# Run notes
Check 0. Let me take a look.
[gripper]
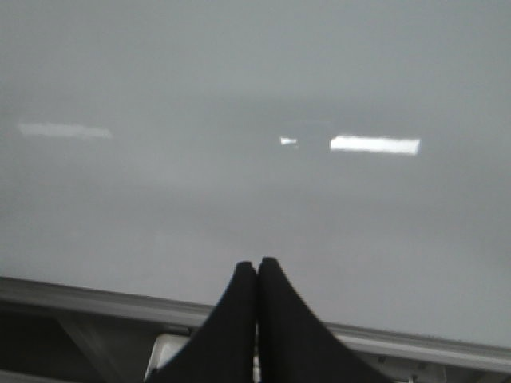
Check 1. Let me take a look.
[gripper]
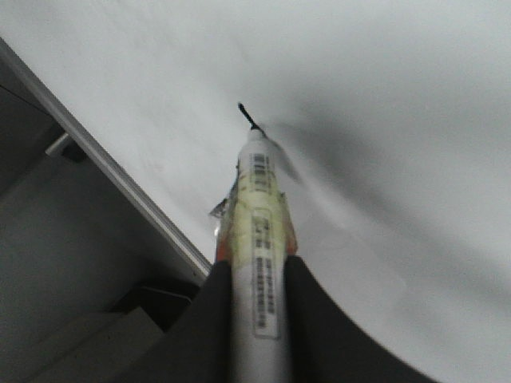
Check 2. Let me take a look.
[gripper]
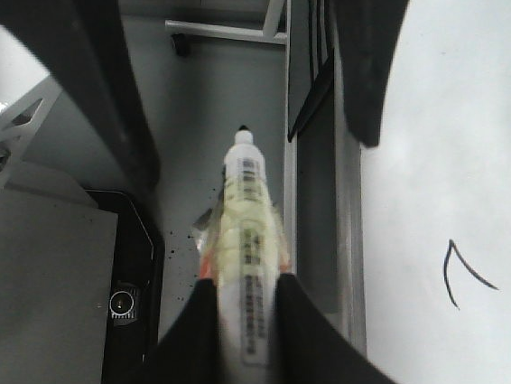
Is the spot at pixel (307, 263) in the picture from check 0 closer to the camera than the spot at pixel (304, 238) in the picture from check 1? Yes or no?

no

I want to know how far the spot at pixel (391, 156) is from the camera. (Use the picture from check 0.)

26.2 cm

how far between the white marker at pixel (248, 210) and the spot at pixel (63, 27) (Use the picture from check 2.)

6.7 cm

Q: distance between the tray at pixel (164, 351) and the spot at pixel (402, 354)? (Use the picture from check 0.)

25.6 cm

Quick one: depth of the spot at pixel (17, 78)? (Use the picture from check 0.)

29.3 cm

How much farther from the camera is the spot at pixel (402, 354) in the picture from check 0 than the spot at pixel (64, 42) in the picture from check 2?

16.8 cm

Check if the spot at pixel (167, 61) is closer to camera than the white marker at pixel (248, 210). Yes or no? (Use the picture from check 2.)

no

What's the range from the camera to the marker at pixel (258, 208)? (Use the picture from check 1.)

12.0 cm

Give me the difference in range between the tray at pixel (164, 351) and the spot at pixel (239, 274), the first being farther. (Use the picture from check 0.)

32.3 cm

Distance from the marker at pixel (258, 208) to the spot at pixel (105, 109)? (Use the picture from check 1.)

17.5 cm

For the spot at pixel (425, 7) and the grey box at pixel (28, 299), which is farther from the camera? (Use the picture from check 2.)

the grey box at pixel (28, 299)

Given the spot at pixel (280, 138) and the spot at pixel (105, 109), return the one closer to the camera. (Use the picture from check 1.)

the spot at pixel (280, 138)

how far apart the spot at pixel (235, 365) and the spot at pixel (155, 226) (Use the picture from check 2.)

106.8 cm

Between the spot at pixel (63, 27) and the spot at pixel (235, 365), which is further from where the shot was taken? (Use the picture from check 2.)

the spot at pixel (63, 27)

